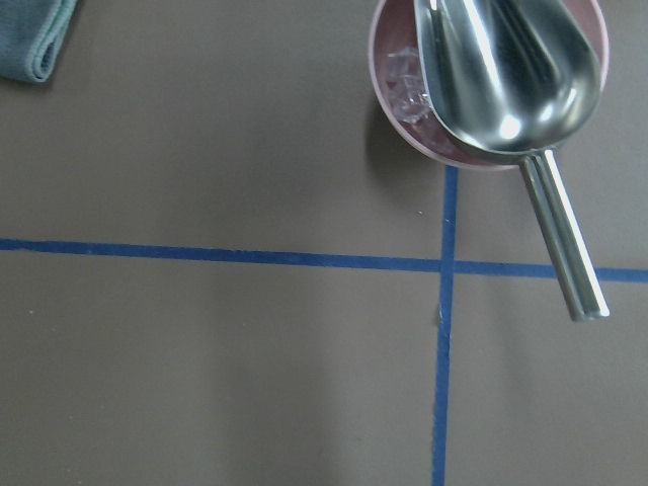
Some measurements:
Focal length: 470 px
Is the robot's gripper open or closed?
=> Can't tell, no gripper fingers visible
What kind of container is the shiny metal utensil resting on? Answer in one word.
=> Bowl
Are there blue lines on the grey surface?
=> Yes, there are blue lines.
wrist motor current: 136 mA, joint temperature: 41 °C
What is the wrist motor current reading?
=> The wrist motor current is 136 mA.
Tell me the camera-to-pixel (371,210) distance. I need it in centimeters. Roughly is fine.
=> 37 cm
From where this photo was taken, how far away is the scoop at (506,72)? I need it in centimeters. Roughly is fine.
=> 28 cm
